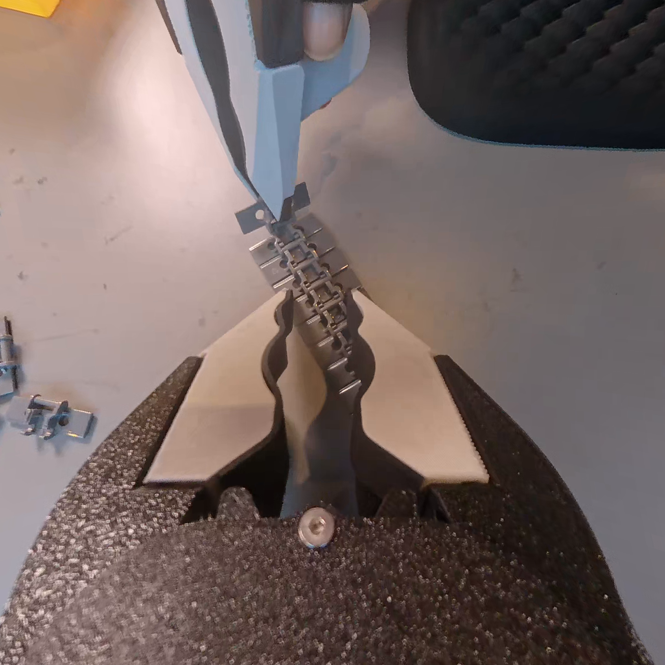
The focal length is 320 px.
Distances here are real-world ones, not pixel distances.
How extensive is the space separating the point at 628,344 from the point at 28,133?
1.095 ft

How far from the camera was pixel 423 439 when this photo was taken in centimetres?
7.2

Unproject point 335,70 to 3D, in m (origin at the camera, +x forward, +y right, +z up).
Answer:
(0.118, 0.001, 0.099)

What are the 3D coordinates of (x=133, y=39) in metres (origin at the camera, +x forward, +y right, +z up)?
(0.184, -0.120, 0.176)

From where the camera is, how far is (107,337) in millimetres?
152

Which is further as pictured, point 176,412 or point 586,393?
point 586,393

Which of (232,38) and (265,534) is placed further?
(232,38)

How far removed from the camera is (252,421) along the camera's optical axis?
0.075m

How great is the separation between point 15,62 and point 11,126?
44 millimetres

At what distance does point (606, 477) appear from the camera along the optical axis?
0.473ft

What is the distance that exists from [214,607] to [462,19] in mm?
251

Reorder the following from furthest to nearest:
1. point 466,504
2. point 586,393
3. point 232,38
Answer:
point 586,393
point 232,38
point 466,504

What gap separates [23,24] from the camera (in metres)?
0.185

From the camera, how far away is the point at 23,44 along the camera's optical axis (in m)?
0.182

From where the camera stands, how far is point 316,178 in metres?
0.170

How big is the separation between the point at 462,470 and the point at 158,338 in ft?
0.471

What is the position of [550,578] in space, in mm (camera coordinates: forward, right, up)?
(51, 34, -38)

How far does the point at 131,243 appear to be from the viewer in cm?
16.1

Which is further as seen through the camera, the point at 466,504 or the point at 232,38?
the point at 232,38

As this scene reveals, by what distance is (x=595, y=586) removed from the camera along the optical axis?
0.051 meters

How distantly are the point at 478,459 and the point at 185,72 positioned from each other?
0.242 metres

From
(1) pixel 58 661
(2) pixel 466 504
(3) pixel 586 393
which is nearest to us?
(1) pixel 58 661

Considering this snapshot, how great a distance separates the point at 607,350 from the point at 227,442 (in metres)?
0.177
